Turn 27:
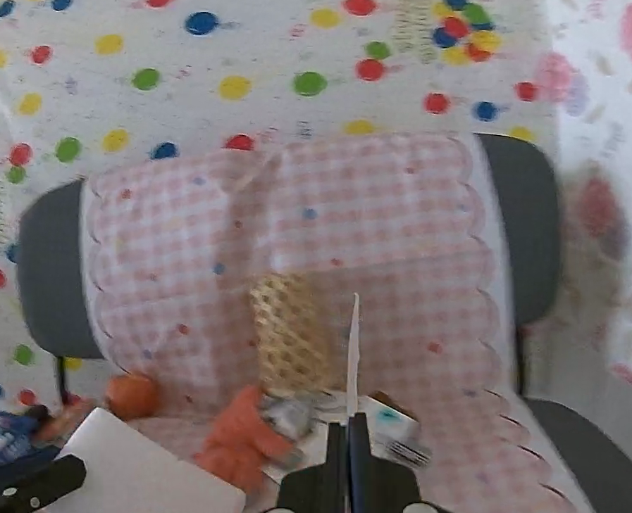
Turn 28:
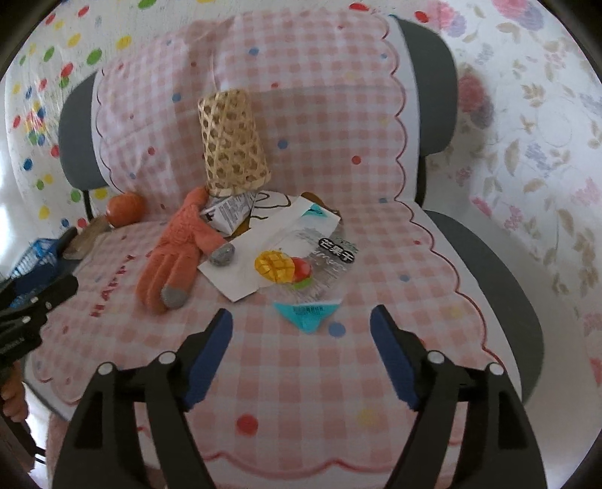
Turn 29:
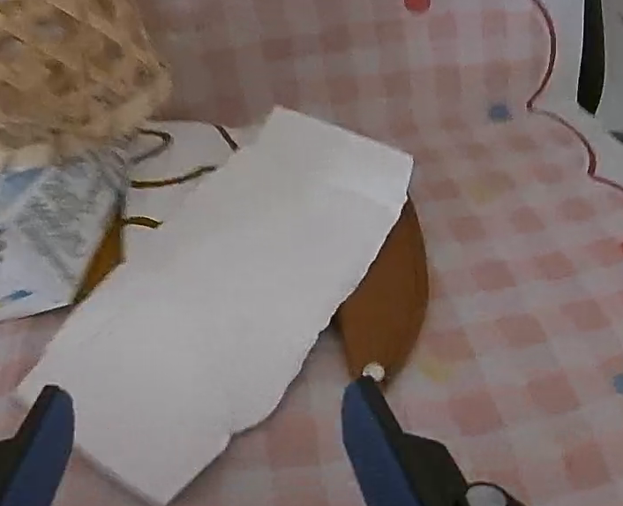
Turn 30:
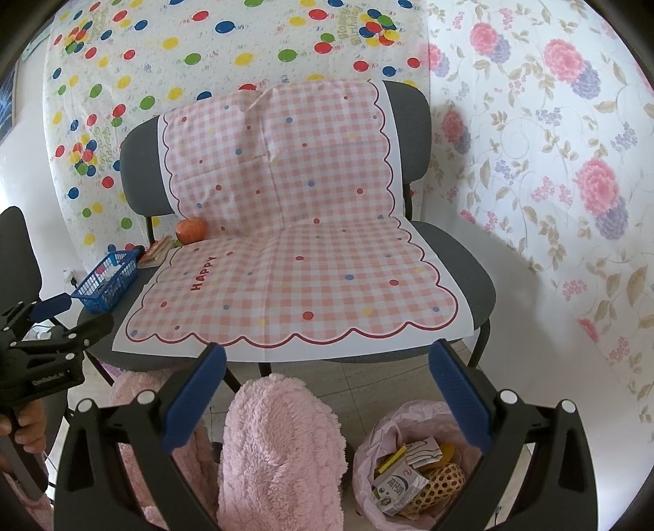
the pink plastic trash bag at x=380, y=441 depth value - 352mm.
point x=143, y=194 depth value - 514mm.
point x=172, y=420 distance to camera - 57mm.
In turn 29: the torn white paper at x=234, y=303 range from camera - 185mm.
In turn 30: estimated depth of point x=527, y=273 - 481mm.
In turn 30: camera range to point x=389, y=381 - 720mm.
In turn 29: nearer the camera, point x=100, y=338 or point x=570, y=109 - Point x=100, y=338.
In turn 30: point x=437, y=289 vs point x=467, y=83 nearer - Point x=437, y=289.
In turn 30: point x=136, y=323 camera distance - 338mm.
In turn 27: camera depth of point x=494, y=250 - 519mm.
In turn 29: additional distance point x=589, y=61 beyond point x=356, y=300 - 98mm.
